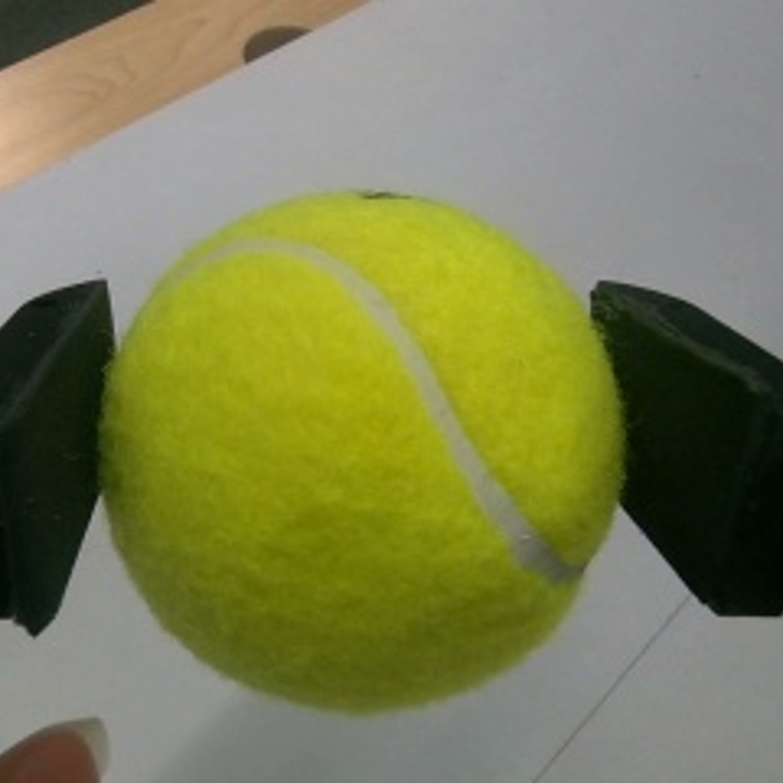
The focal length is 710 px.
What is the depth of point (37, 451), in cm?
8.1
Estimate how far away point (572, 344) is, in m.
0.088
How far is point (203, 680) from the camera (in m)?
0.209
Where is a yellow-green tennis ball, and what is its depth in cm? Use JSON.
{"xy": [363, 415], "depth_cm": 7.7}
